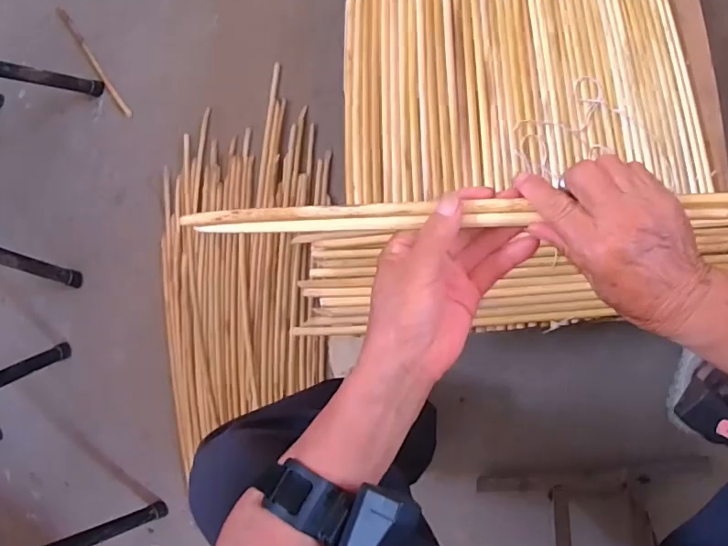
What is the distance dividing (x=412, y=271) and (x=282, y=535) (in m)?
0.178

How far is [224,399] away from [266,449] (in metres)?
0.507

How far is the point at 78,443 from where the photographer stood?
3.173 ft

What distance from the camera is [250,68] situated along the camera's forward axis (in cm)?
83.4

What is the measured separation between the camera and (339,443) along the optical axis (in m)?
0.329

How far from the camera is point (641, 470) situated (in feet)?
2.164

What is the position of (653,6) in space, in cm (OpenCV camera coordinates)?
(31.1, -29.9, 51.5)

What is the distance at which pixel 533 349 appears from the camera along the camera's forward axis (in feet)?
2.410

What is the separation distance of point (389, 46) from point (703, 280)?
41.9 centimetres

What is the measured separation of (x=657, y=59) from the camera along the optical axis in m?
0.515

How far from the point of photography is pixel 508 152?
551mm

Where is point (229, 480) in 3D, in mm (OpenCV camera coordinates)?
(-95, 137, 353)

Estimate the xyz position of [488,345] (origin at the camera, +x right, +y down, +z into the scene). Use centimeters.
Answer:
(16.8, 10.1, 75.8)

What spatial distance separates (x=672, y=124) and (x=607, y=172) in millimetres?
283

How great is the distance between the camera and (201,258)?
83.7 cm

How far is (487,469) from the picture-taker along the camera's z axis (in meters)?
0.729
